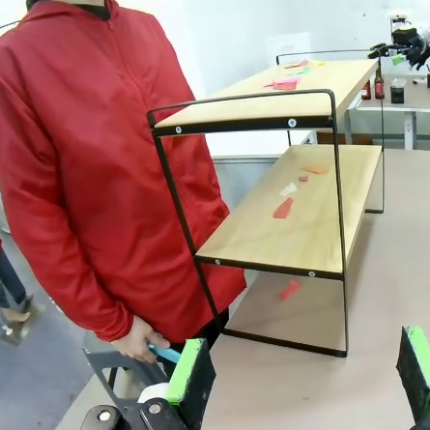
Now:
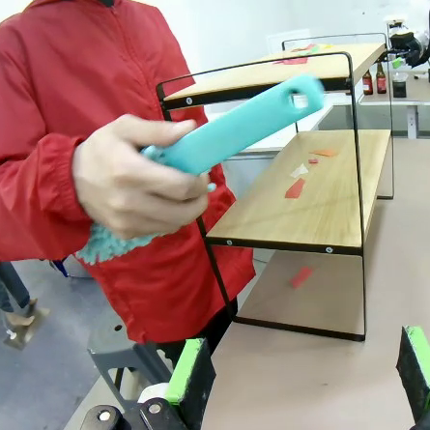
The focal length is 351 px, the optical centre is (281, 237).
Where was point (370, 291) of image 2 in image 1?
[354, 307]
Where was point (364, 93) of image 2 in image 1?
[362, 97]
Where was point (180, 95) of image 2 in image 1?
[170, 123]
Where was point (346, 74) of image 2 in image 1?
[328, 113]
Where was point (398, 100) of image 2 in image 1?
[396, 106]
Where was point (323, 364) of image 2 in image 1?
[305, 379]
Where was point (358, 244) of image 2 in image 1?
[340, 270]
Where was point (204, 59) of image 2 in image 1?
[202, 60]
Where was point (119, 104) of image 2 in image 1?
[116, 122]
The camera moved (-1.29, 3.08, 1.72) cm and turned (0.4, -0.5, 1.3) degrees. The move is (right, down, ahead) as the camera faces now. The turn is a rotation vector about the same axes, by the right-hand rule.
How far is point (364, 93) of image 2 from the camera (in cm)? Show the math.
In image 1: (362, 97)
Lens distortion: too large to triangulate
Estimated depth ≈ 206.0 cm
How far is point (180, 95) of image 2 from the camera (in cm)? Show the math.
In image 1: (170, 123)
Lens distortion: too large to triangulate
Estimated depth ≈ 33.7 cm
